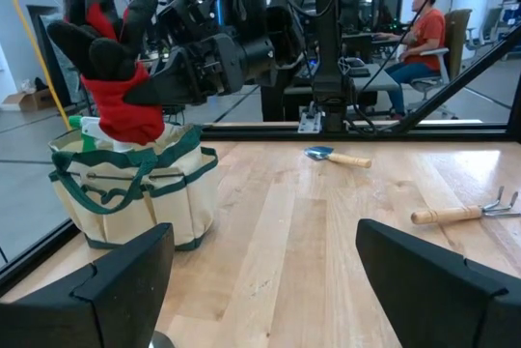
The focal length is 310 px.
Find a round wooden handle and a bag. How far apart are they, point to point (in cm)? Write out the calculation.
Round wooden handle: pixel (455, 214), depth: about 39.4 cm
Bag: pixel (127, 191), depth: about 31.4 cm
Difference in the image plane: about 39.1 cm
Depth difference = 39.4 - 31.4 = 8.0 cm
Total distance = sqrt(difference in the image plane^2 + depth difference^2) = sqrt(39.1^2 + 8.0^2) = 39.9 cm
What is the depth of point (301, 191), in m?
0.511
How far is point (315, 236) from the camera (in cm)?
40.0
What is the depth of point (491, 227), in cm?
38.2
